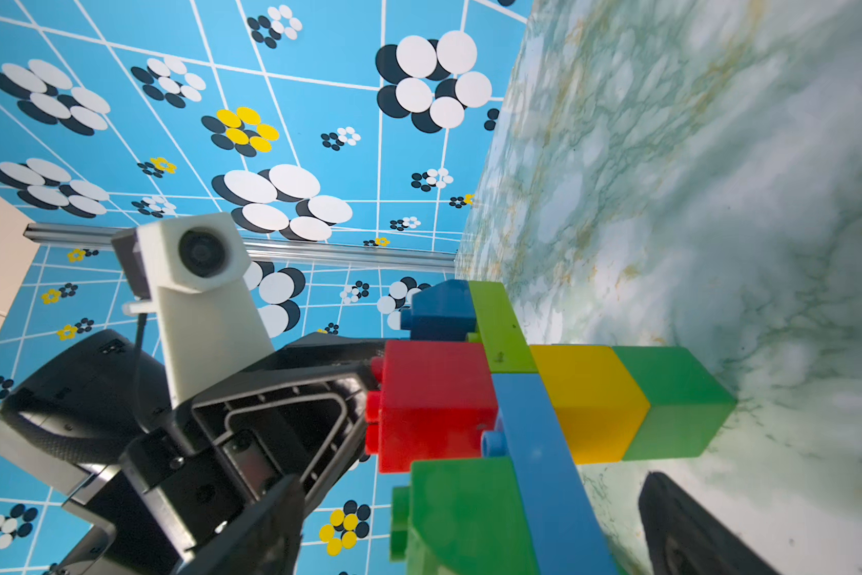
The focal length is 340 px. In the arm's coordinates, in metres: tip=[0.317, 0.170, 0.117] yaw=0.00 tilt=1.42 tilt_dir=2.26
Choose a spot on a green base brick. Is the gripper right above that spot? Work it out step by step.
Green base brick: at (675, 401)
Where the gripper would land: (465, 494)
Offset right in the picture ≈ -0.003 m
Offset up in the picture ≈ 0.027 m
Picture right, in the arm's axes = (cos(yaw), sin(yaw)) = (cos(0.00), sin(0.00)) = (1.000, 0.000)
Picture up, in the arm's axes = (-sin(yaw), cos(yaw)) = (0.000, 1.000)
Move = offset right × picture right + offset up × picture up = -0.003 × (1.000, 0.000) + 0.027 × (0.000, 1.000) = (-0.003, 0.027) m
Target = tip + move = (0.317, 0.170) + (-0.003, 0.027) = (0.314, 0.197) m
Distance to move = √((-0.003)² + 0.027²) = 0.027 m
Lined up (within 0.02 m)? 0.027 ≥ 0.02, so no
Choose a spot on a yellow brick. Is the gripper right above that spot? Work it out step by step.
Yellow brick: at (585, 401)
Where the gripper would land: (465, 494)
Offset right in the picture ≈ -0.007 m (measured parallel to the ground, though from here the point appears right of the landing spot)
Offset up in the picture ≈ 0.026 m
Picture right, in the arm's axes = (cos(yaw), sin(yaw)) = (cos(0.00), sin(0.00)) = (1.000, 0.000)
Picture up, in the arm's axes = (-sin(yaw), cos(yaw)) = (0.000, 1.000)
Move = offset right × picture right + offset up × picture up = -0.007 × (1.000, 0.000) + 0.026 × (0.000, 1.000) = (-0.007, 0.026) m
Target = tip + move = (0.317, 0.170) + (-0.007, 0.026) = (0.310, 0.196) m
Distance to move = √((-0.007)² + 0.026²) = 0.027 m
Lined up (within 0.02 m)? 0.027 ≥ 0.02, so no
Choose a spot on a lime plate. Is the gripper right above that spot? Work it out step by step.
Lime plate: at (494, 321)
Where the gripper would land: (465, 494)
Offset right in the picture ≈ -0.029 m (measured parallel to the ground, though from here the point appears right of the landing spot)
Offset up in the picture ≈ 0.059 m
Picture right, in the arm's axes = (cos(yaw), sin(yaw)) = (cos(0.00), sin(0.00)) = (1.000, 0.000)
Picture up, in the arm's axes = (-sin(yaw), cos(yaw)) = (0.000, 1.000)
Move = offset right × picture right + offset up × picture up = -0.029 × (1.000, 0.000) + 0.059 × (0.000, 1.000) = (-0.029, 0.059) m
Target = tip + move = (0.317, 0.170) + (-0.029, 0.059) = (0.288, 0.229) m
Distance to move = √((-0.029)² + 0.059²) = 0.066 m
Lined up (within 0.02 m)? 0.066 ≥ 0.02, so no
